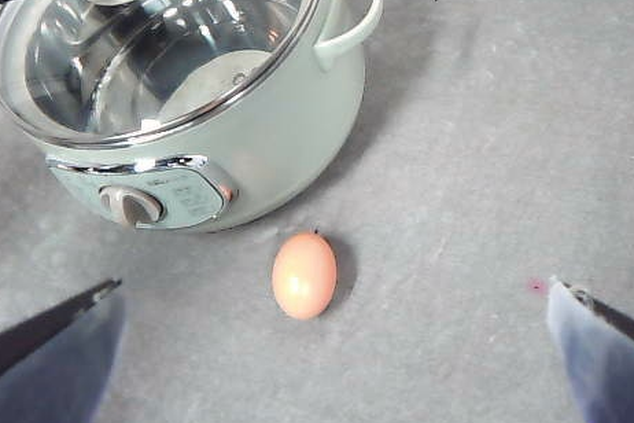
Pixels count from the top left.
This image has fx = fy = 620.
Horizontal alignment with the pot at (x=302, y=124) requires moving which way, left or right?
left
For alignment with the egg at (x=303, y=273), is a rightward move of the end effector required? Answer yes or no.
No
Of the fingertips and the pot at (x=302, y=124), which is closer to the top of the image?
The pot at (x=302, y=124)
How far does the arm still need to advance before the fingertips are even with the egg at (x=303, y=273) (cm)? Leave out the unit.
23.3
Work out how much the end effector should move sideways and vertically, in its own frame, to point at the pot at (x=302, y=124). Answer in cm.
left: 3.2, then down: 4.1
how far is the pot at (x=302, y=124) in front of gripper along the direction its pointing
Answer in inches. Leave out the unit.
10.7
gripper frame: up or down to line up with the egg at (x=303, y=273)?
down
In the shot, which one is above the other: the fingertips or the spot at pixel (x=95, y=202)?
The spot at pixel (x=95, y=202)
